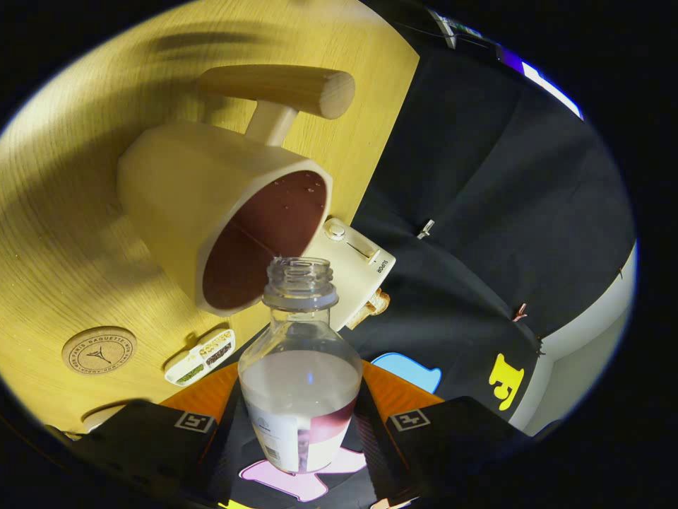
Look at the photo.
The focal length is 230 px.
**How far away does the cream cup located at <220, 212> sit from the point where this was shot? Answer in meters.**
0.051 m.

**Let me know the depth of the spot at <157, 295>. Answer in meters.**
It's roughly 0.172 m from the lens.

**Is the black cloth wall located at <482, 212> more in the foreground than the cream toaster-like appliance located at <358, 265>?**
No.

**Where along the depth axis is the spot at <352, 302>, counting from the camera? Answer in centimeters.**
That's 37.9 cm.

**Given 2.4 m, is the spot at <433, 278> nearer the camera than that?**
Yes.

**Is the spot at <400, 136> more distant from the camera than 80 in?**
No.

